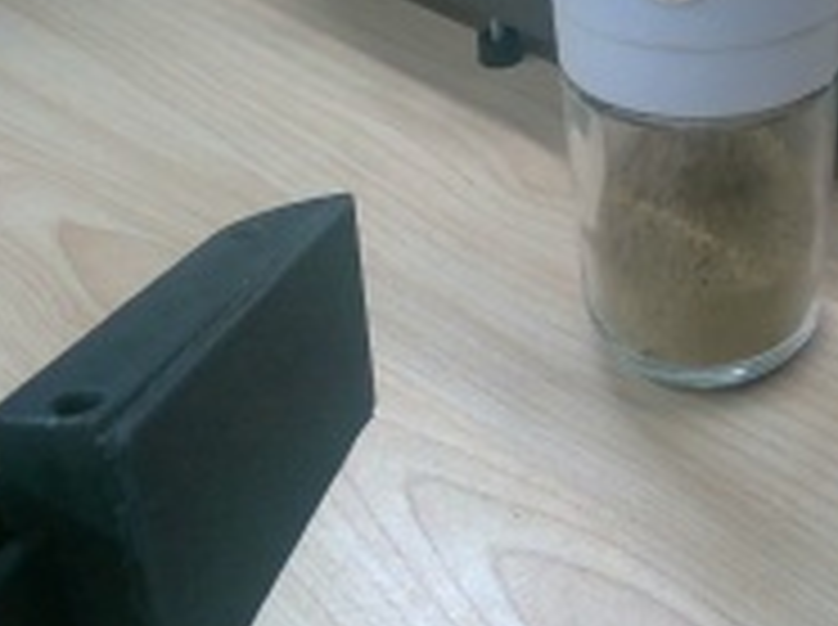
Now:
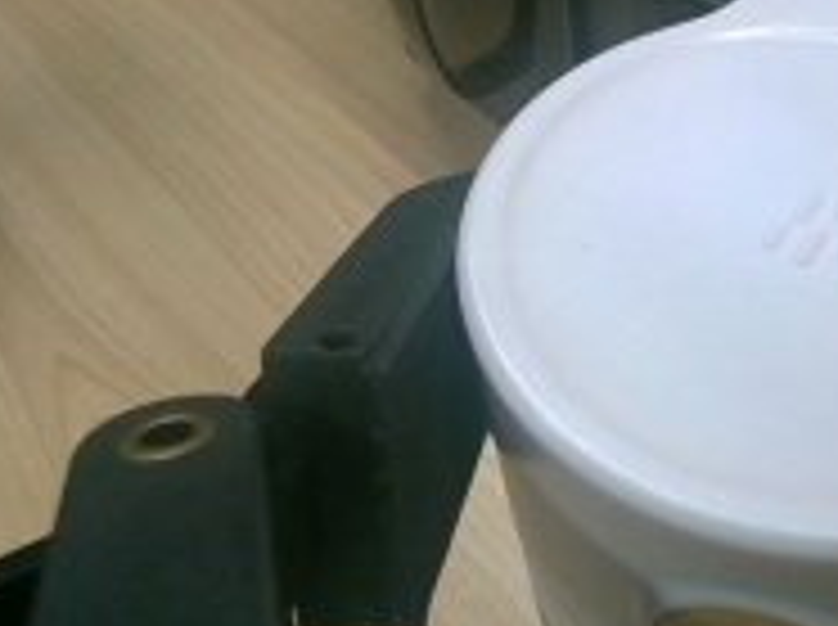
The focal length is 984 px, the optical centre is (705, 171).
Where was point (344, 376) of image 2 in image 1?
on the gripper
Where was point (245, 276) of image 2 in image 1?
[145, 85]
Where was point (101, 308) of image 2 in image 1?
[4, 111]
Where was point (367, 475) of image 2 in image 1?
on the gripper
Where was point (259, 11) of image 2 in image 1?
out of view
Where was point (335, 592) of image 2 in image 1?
on the gripper
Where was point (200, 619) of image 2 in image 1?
on the gripper
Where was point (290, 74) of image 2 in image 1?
out of view
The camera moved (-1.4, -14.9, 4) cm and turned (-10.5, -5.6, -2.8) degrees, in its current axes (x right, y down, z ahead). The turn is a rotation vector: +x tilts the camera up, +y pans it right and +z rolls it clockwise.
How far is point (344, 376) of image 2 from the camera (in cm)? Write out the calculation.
In image 1: it moves with the camera, so can't triangulate
Estimated depth ~ 6.7 cm
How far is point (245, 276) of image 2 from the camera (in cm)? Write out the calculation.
In image 1: (145, 85)
Lens distortion: small
With the camera's turn undone = (145, 85) rotated by (10.5, 5.6, 2.8) degrees = (258, -118)
Shift in y = -118 - 276 = -394 px
Pixels from centre = -118 - 171 = -289 px
Depth = (focal length * move down - pixels from centre * move ahead) / shift = (984 * (-14.9) - (-289) * 4) / (-394) = (-14661.6 - (-1156)) / (-394) = -13505.6 / (-394) = 34.3 cm
